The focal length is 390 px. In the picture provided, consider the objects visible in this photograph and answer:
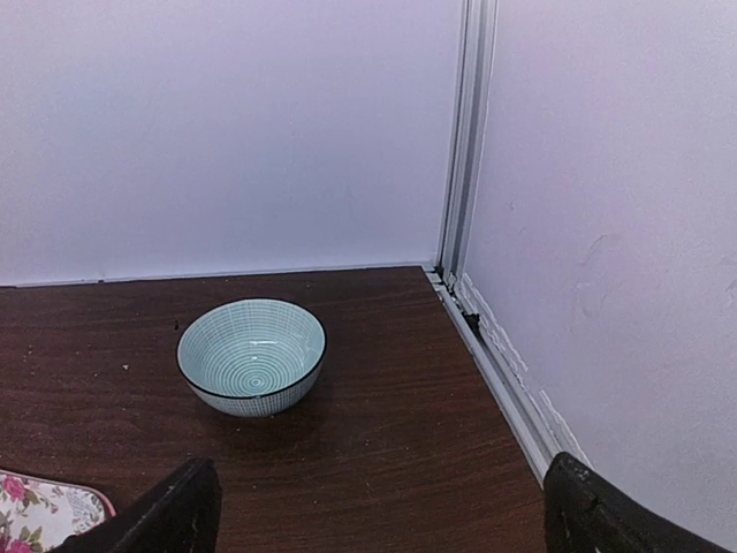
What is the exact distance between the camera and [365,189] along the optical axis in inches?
18.74

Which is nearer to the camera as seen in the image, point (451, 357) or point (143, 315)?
point (451, 357)

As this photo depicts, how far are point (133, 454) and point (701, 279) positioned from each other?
1.310 ft

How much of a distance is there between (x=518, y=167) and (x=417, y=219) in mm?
168

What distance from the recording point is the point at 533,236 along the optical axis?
360 mm

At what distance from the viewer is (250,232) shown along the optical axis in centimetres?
47.4

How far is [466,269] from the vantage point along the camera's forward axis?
1.703ft

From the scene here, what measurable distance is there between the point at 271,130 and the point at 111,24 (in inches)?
9.62

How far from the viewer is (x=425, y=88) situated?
0.428 m

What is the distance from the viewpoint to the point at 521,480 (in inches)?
9.36

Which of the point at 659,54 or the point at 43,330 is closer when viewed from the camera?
the point at 659,54

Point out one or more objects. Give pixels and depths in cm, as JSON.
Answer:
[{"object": "teal striped bowl", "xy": [251, 355], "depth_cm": 30.4}]

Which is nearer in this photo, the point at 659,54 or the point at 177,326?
the point at 659,54

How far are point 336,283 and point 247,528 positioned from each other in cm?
30.0

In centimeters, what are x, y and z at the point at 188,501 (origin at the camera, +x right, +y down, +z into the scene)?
(-4.5, 5.6, 7.7)

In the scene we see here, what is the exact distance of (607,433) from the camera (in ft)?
0.822

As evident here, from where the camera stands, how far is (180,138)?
40.0 cm

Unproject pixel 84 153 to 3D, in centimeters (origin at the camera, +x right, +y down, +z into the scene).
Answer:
(-35.8, -14.8, 37.7)
